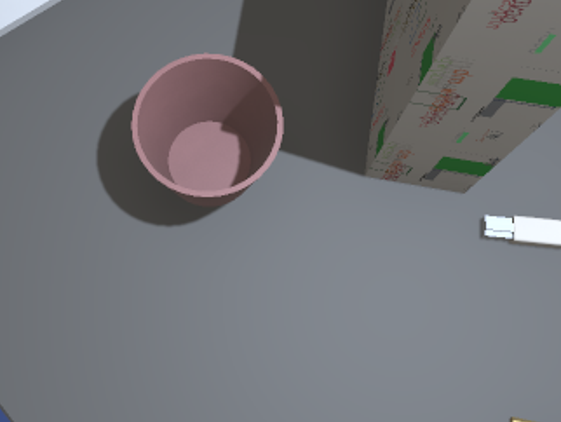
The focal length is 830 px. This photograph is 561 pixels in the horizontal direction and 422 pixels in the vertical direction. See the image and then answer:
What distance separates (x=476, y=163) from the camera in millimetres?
460

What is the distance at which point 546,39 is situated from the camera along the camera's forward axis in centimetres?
31.3

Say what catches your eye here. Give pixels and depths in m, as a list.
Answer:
- cup (208, 128): 0.514 m

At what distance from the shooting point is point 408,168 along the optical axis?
0.487 meters

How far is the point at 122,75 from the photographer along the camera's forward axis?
1.713 feet

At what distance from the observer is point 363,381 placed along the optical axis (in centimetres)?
49.2
